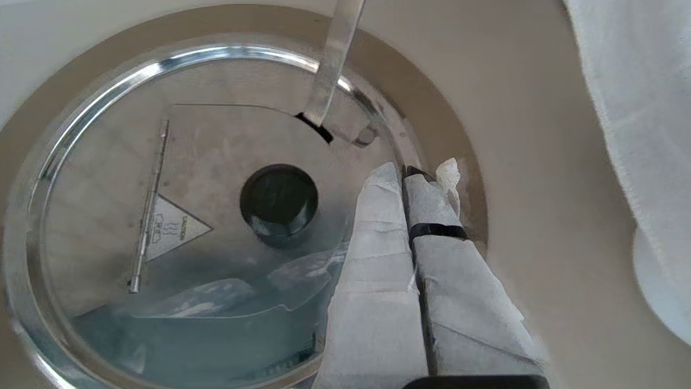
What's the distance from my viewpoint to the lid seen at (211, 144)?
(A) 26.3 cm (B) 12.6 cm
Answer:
A
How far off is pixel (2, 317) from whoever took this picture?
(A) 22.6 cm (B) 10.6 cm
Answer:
A
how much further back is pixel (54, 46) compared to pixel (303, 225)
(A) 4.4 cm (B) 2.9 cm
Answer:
A
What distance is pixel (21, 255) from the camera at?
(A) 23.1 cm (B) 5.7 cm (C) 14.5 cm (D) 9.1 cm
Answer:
A
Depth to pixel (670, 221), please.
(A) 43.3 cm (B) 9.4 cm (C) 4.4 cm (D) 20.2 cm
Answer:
D
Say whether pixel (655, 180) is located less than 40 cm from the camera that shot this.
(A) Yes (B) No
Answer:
A
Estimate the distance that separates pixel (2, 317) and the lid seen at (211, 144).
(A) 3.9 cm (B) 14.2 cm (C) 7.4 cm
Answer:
B
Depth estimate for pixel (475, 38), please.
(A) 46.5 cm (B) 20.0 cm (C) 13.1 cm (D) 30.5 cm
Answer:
D
